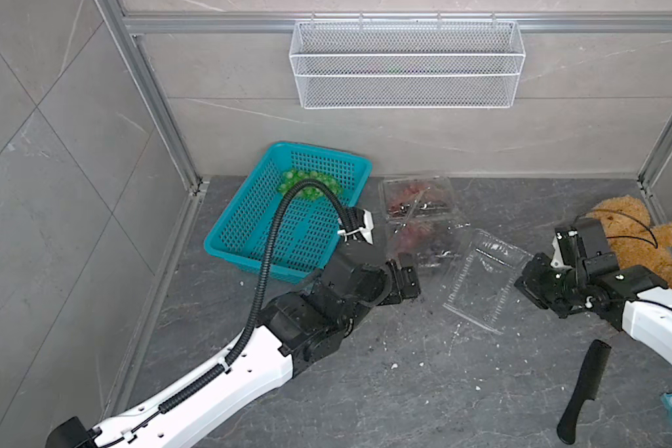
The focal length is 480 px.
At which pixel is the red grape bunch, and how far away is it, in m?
(421, 201), 1.084 m
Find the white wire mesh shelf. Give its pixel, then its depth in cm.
(438, 52), 93.8 cm
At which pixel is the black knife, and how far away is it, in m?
(566, 429), 0.840 m
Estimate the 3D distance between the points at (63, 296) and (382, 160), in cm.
74.1
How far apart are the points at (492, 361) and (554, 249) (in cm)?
31.8
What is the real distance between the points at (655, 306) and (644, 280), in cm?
5.0
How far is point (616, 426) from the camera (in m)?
0.850
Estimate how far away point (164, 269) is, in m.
1.115
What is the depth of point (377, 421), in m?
0.853
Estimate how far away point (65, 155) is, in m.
0.804
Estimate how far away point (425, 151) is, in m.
1.199
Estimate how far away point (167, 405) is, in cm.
43.5
